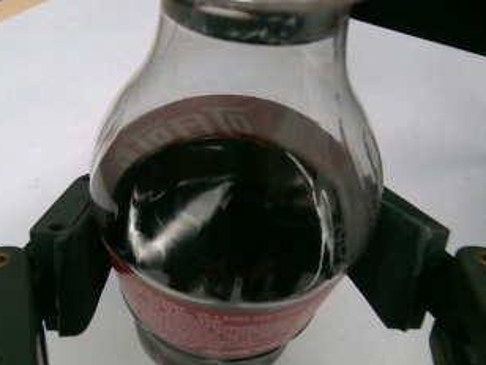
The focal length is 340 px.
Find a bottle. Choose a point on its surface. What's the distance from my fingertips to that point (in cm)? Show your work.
Where the fingertips would meet: pixel (229, 195), depth: about 11.2 cm
Bottle: pixel (237, 184), depth: about 6.4 cm
Ahead = object depth - fingertip depth = 6.4 - 11.2 = -4.8 cm
Right of the fingertips: about -0.3 cm
Down from the fingertips: about -0.3 cm
Distance = sqrt(ahead^2 + right^2 + down^2) = sqrt((-4.8)^2 + (-0.3)^2 + (-0.3)^2) = 4.8 cm
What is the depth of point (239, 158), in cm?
6.3
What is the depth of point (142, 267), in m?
0.069
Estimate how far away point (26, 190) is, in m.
0.230
